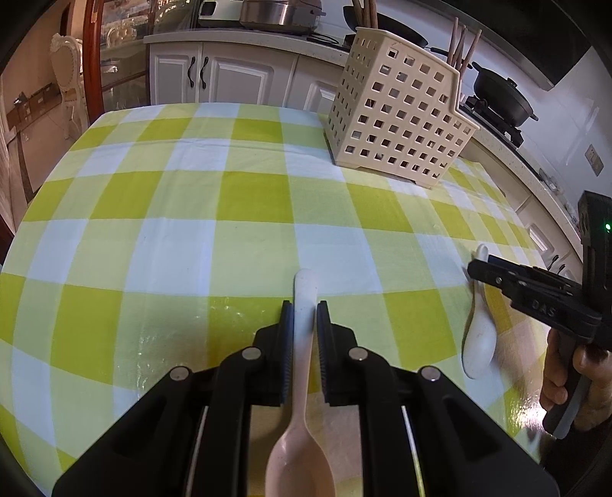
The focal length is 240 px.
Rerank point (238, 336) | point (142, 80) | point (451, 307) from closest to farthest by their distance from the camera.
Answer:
point (238, 336)
point (451, 307)
point (142, 80)

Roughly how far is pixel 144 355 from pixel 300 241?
0.124 m

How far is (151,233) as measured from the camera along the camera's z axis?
13.7 cm

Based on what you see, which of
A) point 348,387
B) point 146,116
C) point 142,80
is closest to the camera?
point 348,387

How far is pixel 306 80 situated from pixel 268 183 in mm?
521

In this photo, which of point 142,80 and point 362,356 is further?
point 142,80

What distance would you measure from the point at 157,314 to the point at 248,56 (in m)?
0.743

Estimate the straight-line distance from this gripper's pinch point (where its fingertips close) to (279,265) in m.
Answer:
0.035

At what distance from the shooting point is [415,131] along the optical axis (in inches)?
7.68

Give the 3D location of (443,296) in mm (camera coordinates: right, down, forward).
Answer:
(115, 37, 168)

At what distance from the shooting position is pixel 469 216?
262 mm

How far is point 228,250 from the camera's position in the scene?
14.5cm

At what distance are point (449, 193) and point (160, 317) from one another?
34.9cm

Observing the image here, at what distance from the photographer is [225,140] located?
21.7cm

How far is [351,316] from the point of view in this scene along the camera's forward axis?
140 mm

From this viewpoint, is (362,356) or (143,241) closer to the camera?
(362,356)

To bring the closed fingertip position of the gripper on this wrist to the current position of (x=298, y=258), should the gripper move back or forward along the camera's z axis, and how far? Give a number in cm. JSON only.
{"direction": "forward", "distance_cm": 2.5}

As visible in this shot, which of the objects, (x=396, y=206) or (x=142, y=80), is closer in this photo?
(x=396, y=206)

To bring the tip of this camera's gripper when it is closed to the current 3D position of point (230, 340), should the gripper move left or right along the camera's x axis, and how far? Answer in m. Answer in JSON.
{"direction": "left", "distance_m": 0.040}

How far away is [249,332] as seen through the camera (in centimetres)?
12.0

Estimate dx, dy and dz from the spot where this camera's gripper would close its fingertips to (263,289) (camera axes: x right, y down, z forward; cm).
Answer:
(-2.4, -1.2, 0.6)

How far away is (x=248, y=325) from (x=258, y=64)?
72.3 centimetres

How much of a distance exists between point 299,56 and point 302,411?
2.302ft

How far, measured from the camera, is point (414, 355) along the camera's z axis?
133 millimetres

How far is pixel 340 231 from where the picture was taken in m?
0.179

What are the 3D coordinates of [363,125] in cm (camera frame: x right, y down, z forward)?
(5.4, -11.7, 19.2)

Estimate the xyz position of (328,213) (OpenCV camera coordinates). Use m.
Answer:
(0.019, -0.030, 0.187)
